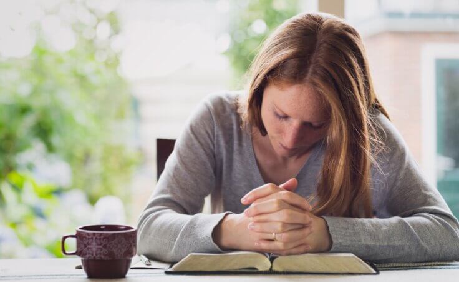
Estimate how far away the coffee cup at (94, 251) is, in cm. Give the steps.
Edges: (61, 250), (136, 250)
Actual span ~ 13.1 cm
Apparent span = 136 - 61 = 75 px
Focal length ~ 560 px
Depth = focal length * actual span / apparent span = 560 * 13.1 / 75 = 97.8 cm
